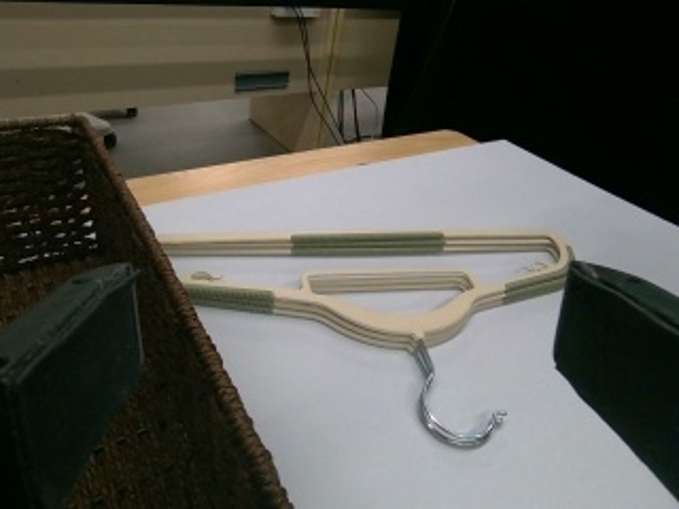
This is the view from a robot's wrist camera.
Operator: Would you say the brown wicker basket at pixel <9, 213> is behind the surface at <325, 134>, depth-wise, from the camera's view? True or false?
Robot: false
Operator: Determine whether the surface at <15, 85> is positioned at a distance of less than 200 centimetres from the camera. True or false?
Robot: true
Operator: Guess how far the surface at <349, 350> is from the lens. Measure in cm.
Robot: 33.7 centimetres from the camera.
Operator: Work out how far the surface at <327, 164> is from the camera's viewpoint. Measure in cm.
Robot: Approximately 62.3 centimetres.
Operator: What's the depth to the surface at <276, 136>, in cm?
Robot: About 207.3 centimetres.
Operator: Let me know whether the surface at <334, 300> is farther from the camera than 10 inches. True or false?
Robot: true
